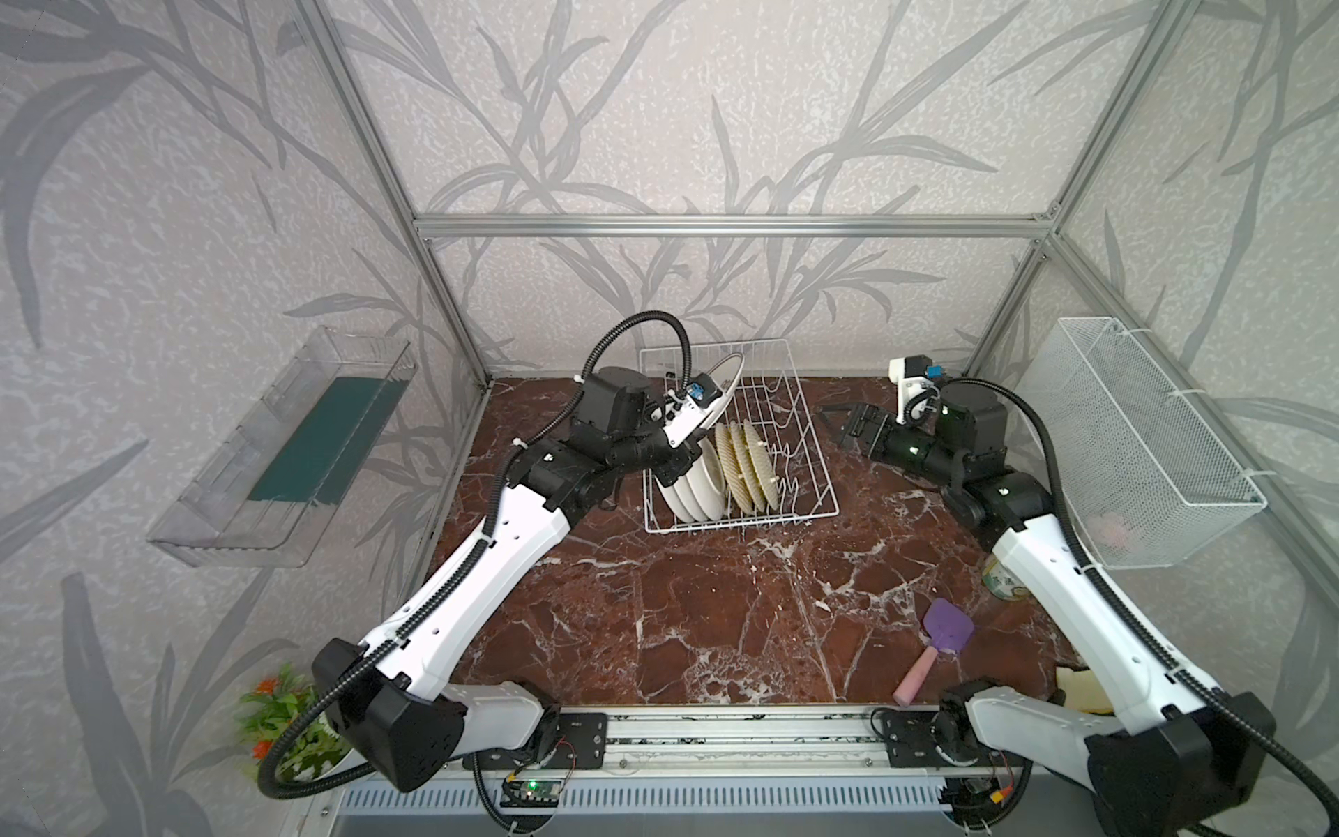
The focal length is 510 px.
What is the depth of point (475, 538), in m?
0.46
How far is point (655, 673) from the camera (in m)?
0.82
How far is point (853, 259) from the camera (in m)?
1.05
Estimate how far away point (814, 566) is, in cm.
93.5
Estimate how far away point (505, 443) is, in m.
1.11
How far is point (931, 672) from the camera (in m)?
0.80
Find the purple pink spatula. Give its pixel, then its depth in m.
(946, 627), 0.838 m
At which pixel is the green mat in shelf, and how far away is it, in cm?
(353, 417), 66.8 cm
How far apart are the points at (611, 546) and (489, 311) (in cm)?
58.8
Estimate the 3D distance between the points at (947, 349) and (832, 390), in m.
0.30
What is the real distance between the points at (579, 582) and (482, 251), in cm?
67.0
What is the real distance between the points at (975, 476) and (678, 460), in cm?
33.8
